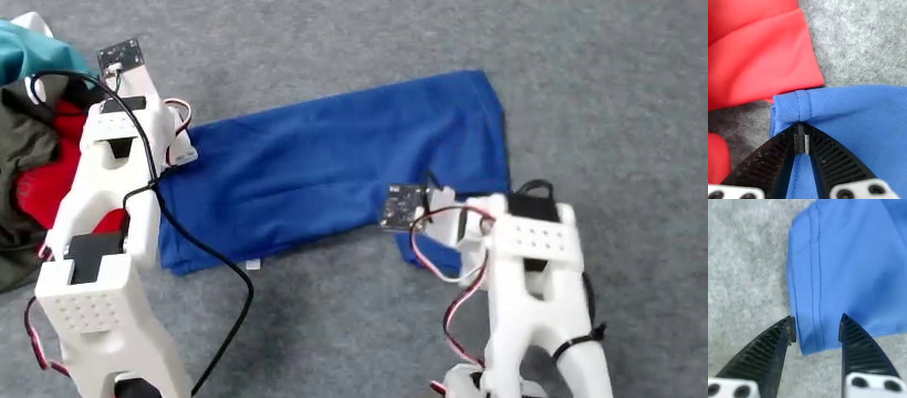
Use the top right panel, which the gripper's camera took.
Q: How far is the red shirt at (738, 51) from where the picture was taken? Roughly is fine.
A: about 9 centimetres
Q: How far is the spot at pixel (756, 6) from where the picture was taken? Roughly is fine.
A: about 9 centimetres
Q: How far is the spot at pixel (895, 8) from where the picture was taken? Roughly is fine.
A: about 11 centimetres
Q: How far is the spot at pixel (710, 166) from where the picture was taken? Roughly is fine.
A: about 8 centimetres
